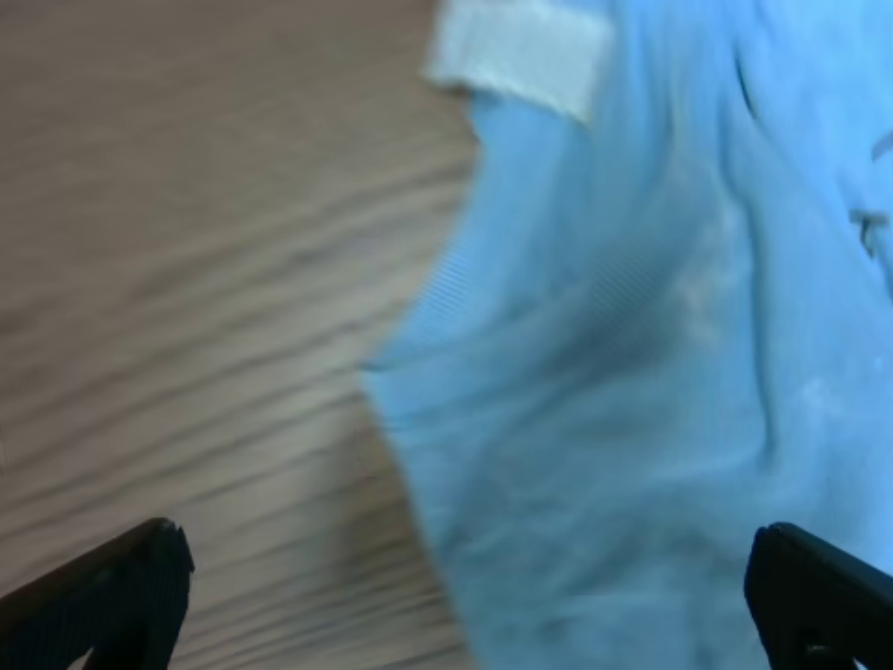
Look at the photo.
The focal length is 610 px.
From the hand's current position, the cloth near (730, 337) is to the right.
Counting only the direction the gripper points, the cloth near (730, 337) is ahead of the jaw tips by 7.5 centimeters.
